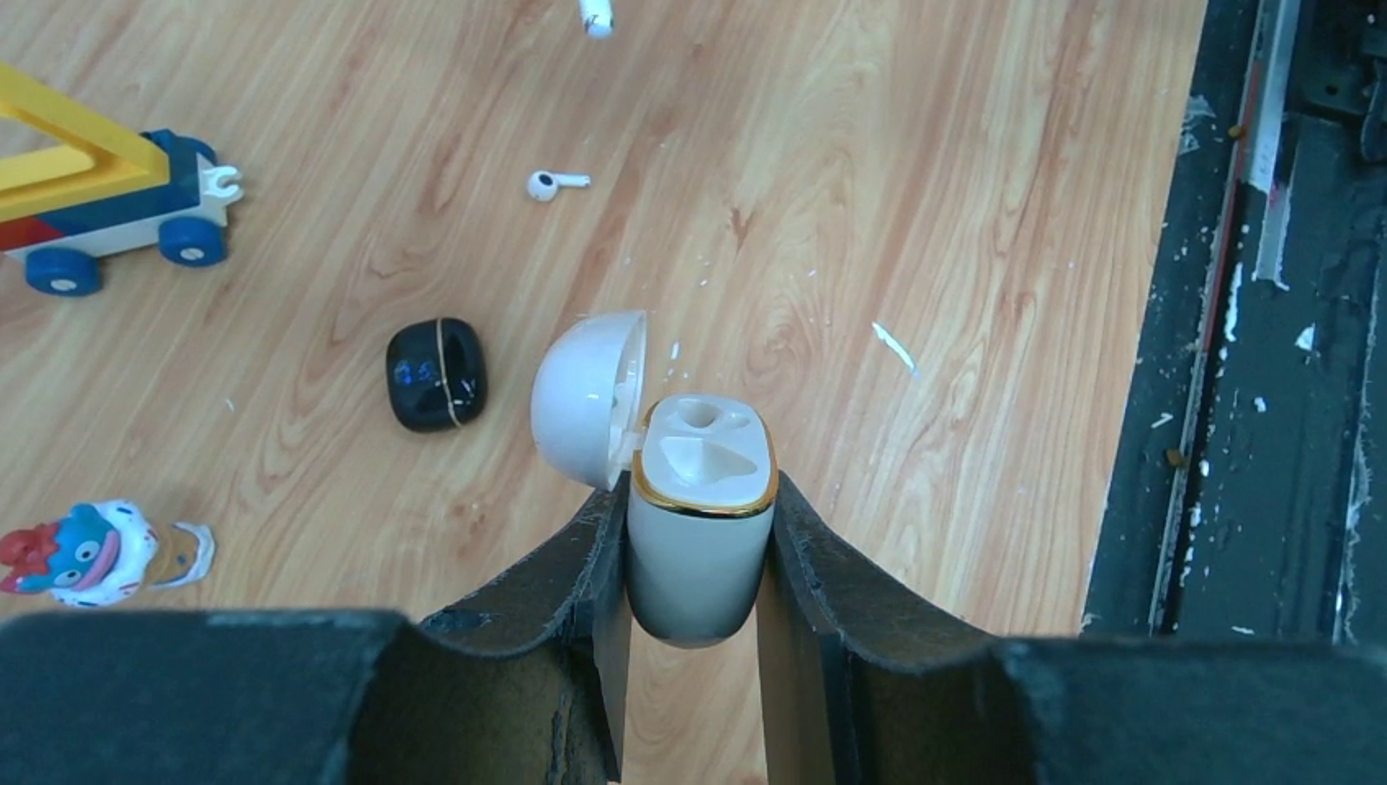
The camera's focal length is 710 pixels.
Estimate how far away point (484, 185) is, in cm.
37.2
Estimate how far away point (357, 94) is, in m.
0.39
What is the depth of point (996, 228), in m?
0.36
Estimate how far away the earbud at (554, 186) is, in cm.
37.4
